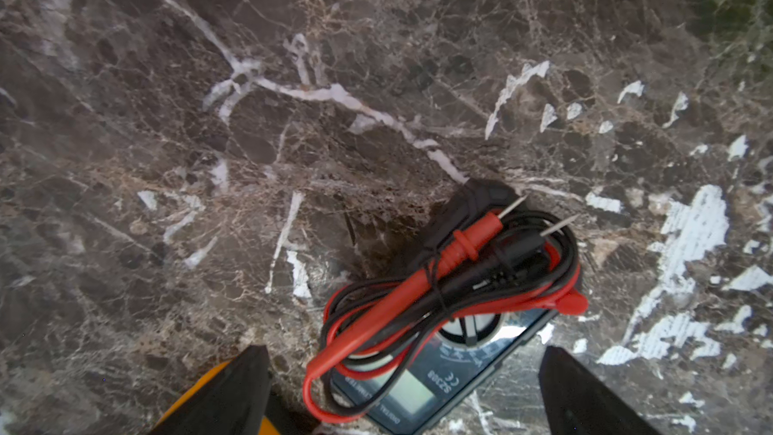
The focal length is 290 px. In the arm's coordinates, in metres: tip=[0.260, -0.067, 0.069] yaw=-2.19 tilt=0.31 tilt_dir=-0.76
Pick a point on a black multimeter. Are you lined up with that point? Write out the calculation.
Black multimeter: pixel (462, 356)
Spot straight below the gripper: (401, 331)
Error right in the picture ≈ 0.029 m
Error up in the picture ≈ -0.021 m
Picture right, in the arm's axes = (cos(yaw), sin(yaw)) = (cos(-2.19), sin(-2.19)) = (-0.580, -0.814)
Picture up, in the arm's axes = (-sin(yaw), cos(yaw)) = (0.814, -0.580)
Move = error right × picture right + error up × picture up = 0.029 × (-0.580, -0.814) + (-0.021) × (0.814, -0.580) = (-0.034, -0.011) m
Goal = tip + move = (0.260, -0.067) + (-0.034, -0.011) = (0.226, -0.078) m
Length of the move = √((-0.034)² + (-0.011)²) = 0.036 m
Lined up (within 0.02 m)? 0.036 ≥ 0.02, so no
